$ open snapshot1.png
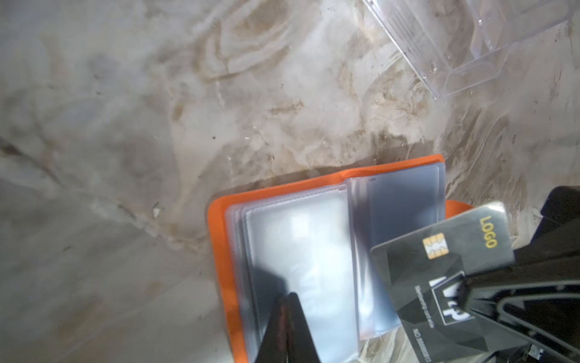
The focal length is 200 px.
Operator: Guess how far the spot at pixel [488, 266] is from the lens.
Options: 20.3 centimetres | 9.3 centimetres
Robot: 9.3 centimetres
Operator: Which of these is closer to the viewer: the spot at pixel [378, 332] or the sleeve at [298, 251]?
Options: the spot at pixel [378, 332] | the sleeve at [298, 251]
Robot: the sleeve at [298, 251]
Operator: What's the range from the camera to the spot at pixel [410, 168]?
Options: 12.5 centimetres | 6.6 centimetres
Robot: 12.5 centimetres
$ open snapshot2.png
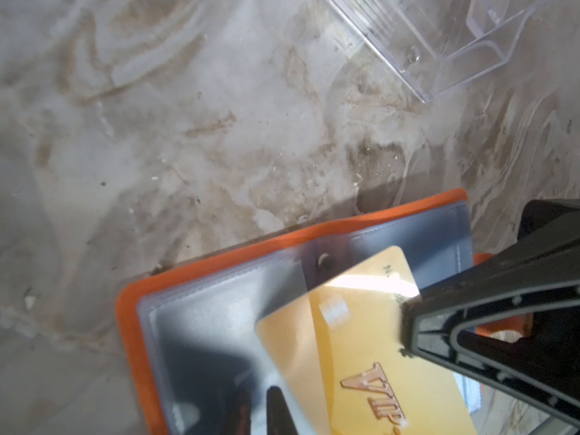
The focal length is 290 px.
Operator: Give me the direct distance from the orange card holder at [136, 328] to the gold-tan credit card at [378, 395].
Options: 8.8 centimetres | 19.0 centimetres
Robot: 8.8 centimetres
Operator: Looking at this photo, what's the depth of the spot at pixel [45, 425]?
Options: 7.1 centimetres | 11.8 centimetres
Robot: 7.1 centimetres
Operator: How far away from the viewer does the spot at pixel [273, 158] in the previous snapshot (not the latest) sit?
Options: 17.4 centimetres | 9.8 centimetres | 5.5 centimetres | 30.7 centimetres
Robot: 9.8 centimetres
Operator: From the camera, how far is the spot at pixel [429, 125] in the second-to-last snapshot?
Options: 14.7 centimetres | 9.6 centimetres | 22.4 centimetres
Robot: 14.7 centimetres
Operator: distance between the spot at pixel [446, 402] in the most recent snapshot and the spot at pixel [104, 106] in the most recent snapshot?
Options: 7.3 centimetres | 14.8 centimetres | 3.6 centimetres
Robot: 14.8 centimetres
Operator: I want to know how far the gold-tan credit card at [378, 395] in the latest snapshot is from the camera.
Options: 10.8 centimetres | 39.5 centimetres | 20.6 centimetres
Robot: 10.8 centimetres
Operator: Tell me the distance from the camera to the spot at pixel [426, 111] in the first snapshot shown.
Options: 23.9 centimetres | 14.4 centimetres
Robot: 14.4 centimetres
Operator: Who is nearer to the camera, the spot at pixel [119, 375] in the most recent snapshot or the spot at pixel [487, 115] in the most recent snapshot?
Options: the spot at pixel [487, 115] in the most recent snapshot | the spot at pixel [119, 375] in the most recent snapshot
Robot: the spot at pixel [119, 375] in the most recent snapshot
